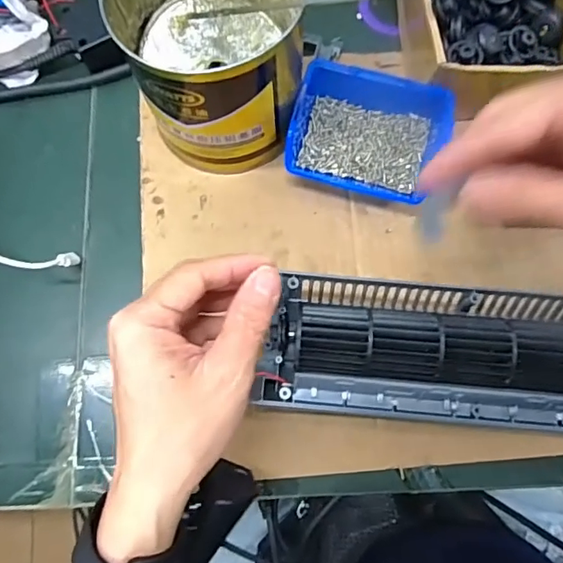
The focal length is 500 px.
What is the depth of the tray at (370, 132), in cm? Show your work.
Edge pixels: (295, 103), (451, 139)
Real size: about 12.0 cm
Apparent size = sqrt((451 - 295)^2 + (139 - 103)^2) = 160 px
Distance from the camera = focal length * real size / apparent size = 500 * 12.0 / 160 = 37.5 cm
